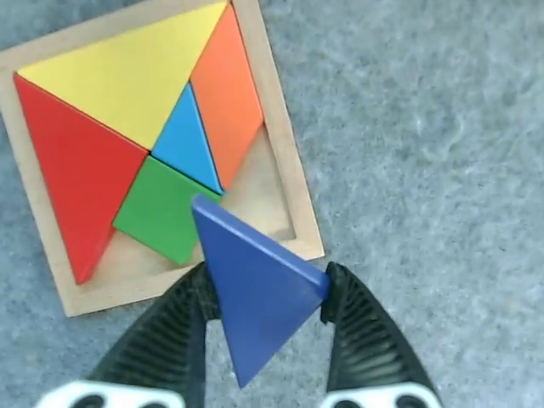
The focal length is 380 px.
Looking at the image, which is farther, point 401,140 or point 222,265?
point 401,140

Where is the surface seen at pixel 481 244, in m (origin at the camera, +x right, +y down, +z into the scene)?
(0.083, 0.017, 0.161)

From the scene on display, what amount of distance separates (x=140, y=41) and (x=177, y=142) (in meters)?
0.044

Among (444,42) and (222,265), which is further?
(444,42)

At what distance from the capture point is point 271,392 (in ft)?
0.575

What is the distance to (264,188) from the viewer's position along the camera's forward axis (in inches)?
6.43

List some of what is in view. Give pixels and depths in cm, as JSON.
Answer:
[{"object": "blue triangle", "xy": [254, 292], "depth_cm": 11.4}]

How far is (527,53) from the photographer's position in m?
0.153

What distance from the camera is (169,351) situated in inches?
3.42

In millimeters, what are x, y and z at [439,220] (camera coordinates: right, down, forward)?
(66, 7, 161)

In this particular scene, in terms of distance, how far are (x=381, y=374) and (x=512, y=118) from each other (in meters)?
0.125

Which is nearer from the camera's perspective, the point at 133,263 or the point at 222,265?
the point at 222,265

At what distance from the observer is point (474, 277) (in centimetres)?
16.2

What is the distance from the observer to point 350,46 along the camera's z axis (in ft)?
0.520

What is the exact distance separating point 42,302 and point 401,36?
20.0 cm

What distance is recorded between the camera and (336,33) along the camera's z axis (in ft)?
0.521

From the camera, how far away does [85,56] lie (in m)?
0.161

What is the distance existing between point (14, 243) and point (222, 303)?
0.416 feet
